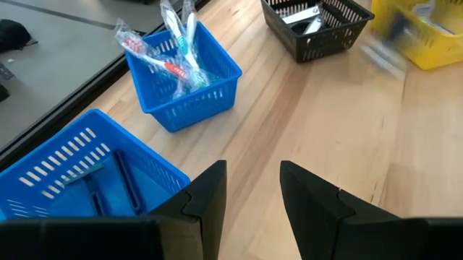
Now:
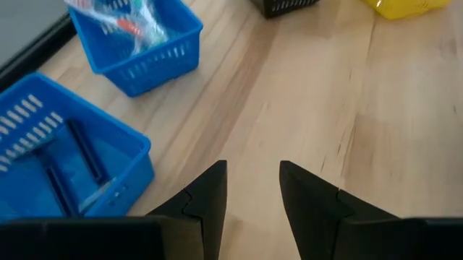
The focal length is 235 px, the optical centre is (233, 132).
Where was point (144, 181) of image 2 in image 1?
hidden
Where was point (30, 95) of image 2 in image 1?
[87, 128]
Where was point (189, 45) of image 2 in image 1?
[227, 88]
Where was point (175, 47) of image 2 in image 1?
[214, 90]
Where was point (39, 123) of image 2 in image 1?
[91, 152]
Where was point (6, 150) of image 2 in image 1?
[62, 175]
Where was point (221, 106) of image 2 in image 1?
[254, 146]
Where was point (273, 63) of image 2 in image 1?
[305, 107]
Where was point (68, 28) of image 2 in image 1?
[121, 67]
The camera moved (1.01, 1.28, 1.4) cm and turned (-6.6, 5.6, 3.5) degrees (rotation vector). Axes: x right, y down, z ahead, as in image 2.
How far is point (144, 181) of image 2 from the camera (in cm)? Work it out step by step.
In image 1: hidden, so can't triangulate
Estimated depth: about 19.7 cm
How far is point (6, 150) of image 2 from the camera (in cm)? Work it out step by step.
In image 1: (62, 175)
Lens distortion: small
Corrected for the turn = (62, 175) rotated by (6.6, -5.6, -3.5) degrees = (30, 161)
Shift in x = 30 - 6 = 24 px
Pixels from centre = 30 - 233 = -203 px
Depth = (focal length * move right - pixels from centre * move ahead) / shift = (235 * 1.01 - (-203) * 1.4) / 24 = (237.35 - (-284.2)) / 24 = 521.55 / 24 = 21.7 cm
